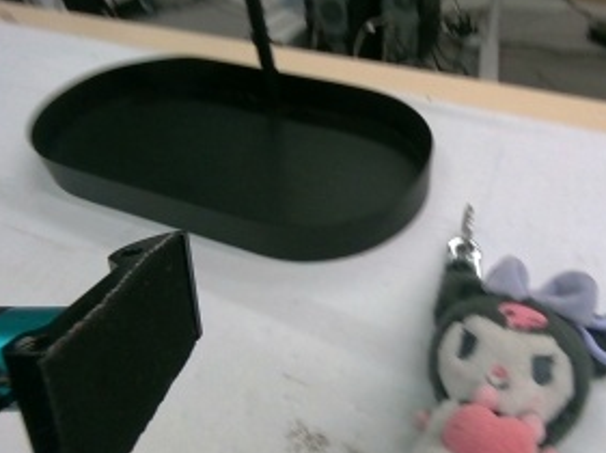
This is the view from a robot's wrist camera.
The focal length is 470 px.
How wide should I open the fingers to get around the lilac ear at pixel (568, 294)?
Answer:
2.2 centimetres.
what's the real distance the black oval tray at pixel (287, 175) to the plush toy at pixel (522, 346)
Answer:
20.9 centimetres.
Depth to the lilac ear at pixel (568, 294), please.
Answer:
19.9 centimetres.
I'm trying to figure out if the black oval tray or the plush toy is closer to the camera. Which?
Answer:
The plush toy.
